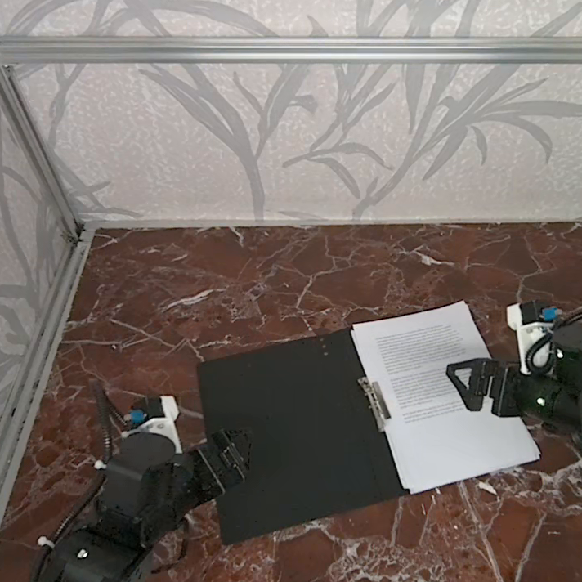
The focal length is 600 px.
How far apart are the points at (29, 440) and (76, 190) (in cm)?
50.5
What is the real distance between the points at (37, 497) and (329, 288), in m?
0.583
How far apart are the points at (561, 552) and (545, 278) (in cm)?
50.7
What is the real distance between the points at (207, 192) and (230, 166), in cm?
8.7
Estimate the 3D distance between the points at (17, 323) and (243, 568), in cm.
60.6
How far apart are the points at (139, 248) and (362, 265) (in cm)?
44.6
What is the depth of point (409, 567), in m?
0.824
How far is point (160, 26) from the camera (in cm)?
95.3
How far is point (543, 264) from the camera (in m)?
1.173
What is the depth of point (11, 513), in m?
0.871
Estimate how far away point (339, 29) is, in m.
0.961
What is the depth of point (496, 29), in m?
0.965
